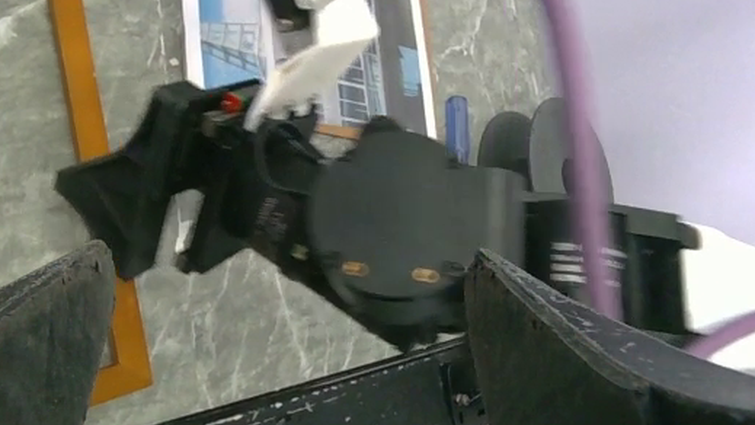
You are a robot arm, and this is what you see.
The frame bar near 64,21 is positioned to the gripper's left.
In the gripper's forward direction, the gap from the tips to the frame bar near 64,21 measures 10.4 inches.
